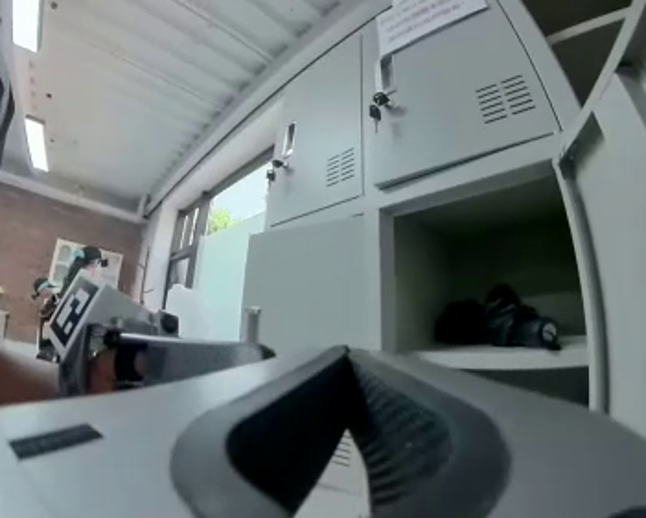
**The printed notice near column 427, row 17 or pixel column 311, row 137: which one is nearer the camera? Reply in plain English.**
Of the printed notice near column 427, row 17 and pixel column 311, row 137, the shallower in depth is the printed notice near column 427, row 17.

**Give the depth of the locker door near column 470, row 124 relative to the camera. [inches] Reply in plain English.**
The locker door near column 470, row 124 has a depth from the camera of 12 in.

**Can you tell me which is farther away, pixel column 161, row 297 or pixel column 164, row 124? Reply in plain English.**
Of pixel column 161, row 297 and pixel column 164, row 124, the one farther from the camera is pixel column 161, row 297.

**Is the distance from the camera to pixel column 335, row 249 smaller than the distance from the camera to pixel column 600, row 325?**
No

